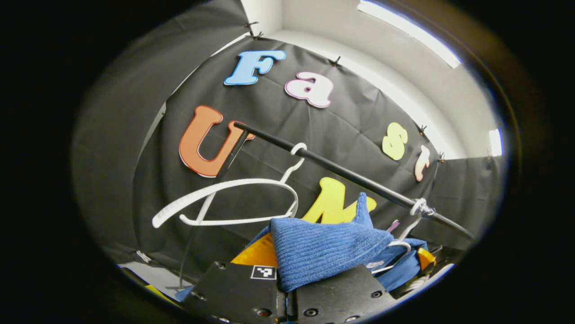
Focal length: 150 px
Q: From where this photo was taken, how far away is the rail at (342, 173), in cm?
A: roughly 19.2 cm
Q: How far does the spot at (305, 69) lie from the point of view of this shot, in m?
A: roughly 0.553 m
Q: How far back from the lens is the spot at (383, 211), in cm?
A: roughly 54.9 cm
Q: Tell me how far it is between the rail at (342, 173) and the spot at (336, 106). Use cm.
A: roughly 48.6 cm
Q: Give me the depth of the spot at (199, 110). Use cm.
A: roughly 46.7 cm
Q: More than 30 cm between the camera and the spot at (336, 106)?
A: yep
